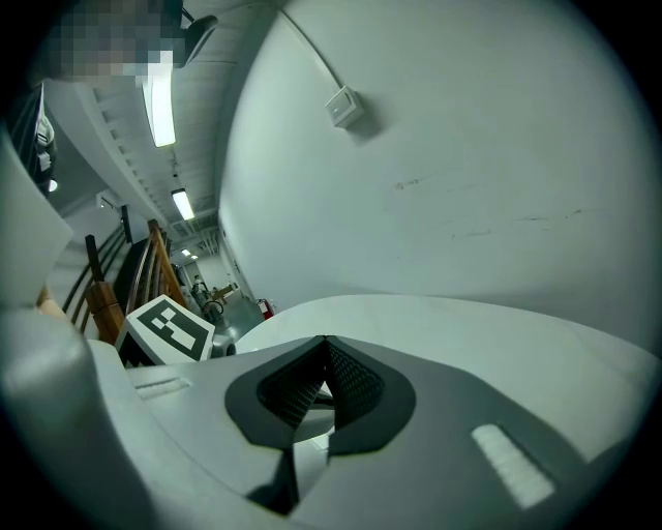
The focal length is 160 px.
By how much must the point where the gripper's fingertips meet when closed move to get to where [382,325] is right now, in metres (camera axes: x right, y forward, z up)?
(0.145, 0.262, -0.112)

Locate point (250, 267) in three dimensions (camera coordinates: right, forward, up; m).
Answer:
(-1.036, 1.981, -0.092)

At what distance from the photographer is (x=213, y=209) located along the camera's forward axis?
263.6cm

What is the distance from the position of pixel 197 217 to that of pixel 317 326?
3.542 meters

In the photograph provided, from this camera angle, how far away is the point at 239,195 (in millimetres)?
1277

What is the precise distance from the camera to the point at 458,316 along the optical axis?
280 millimetres

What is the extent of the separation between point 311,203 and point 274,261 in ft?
2.380

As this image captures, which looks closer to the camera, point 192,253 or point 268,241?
point 268,241

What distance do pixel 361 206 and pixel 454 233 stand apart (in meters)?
0.262

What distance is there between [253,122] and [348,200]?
2.612 feet

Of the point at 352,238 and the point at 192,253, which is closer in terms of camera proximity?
the point at 352,238

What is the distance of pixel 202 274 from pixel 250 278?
205.6 centimetres

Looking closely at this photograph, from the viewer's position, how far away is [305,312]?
23.54 inches

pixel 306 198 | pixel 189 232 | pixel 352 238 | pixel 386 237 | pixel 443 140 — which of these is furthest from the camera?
pixel 189 232

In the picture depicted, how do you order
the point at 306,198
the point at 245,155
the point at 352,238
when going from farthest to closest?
1. the point at 245,155
2. the point at 306,198
3. the point at 352,238

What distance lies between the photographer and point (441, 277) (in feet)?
1.151

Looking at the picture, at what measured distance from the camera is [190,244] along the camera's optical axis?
311.6 centimetres

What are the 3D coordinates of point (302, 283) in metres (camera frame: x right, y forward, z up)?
(-0.158, 0.966, -0.140)

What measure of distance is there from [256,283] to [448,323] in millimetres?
2294

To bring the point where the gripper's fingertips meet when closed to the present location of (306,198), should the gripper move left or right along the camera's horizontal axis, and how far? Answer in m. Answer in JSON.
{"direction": "left", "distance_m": 0.080}

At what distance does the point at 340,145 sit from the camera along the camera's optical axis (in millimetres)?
405

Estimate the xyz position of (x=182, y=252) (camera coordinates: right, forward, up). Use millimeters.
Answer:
(-3584, 3038, 215)

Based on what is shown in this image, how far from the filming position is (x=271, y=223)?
0.965 metres

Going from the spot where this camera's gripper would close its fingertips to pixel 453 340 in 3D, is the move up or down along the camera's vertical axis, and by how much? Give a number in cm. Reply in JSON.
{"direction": "down", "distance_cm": 10.0}

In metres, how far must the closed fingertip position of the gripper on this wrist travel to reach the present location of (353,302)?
0.453

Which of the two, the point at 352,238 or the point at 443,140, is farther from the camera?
the point at 352,238

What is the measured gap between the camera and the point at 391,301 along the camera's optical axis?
452 millimetres
